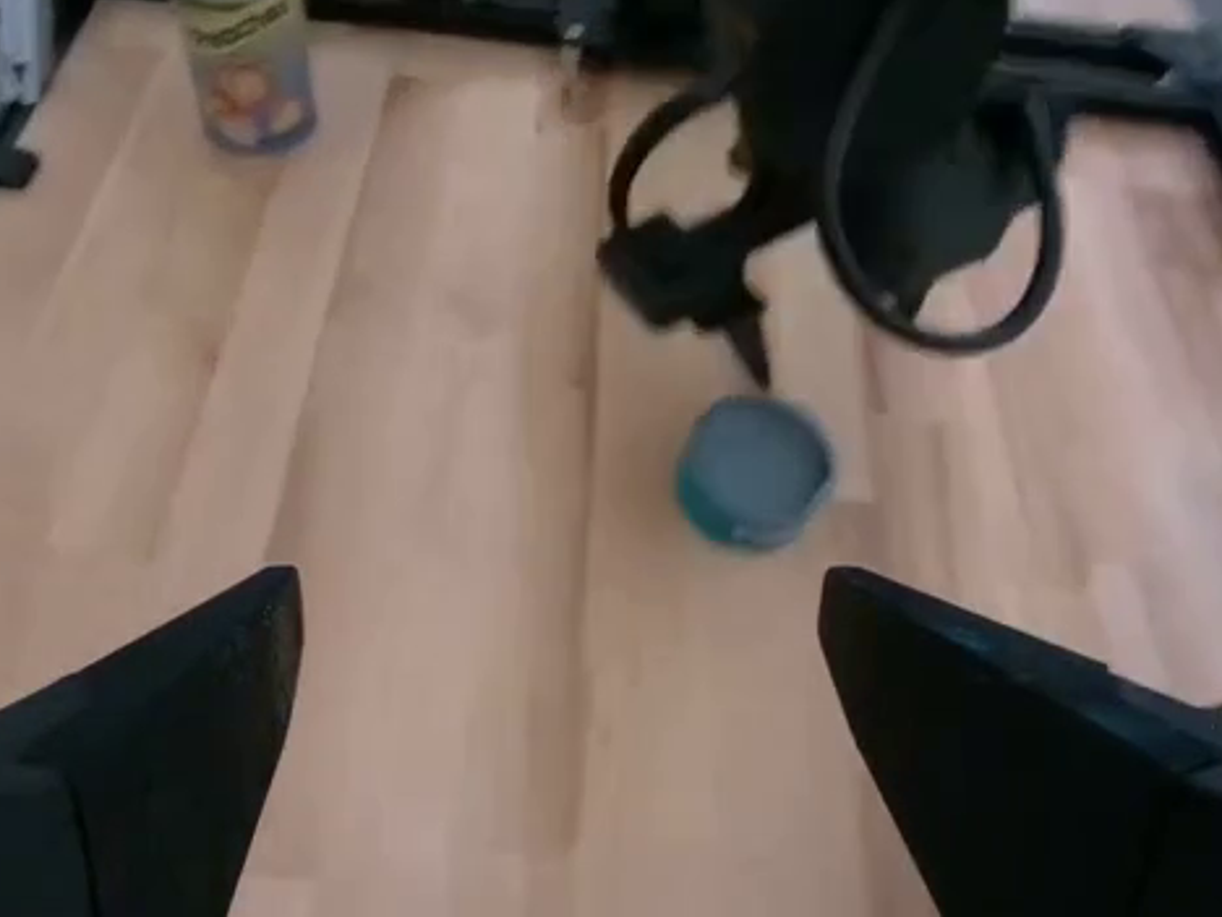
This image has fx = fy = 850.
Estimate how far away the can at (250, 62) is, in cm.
44.3
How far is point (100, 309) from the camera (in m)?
0.42
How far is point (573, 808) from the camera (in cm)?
32.3
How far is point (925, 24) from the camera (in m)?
0.21
